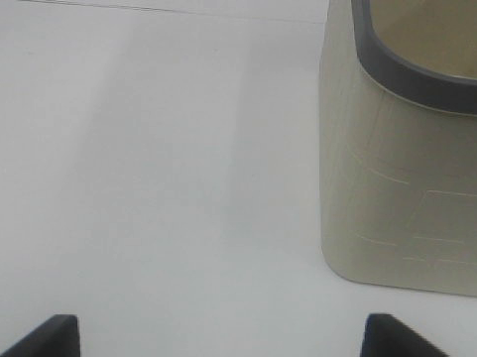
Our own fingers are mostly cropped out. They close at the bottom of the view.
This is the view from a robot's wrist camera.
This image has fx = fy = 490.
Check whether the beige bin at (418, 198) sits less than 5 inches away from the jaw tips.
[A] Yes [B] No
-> [B]
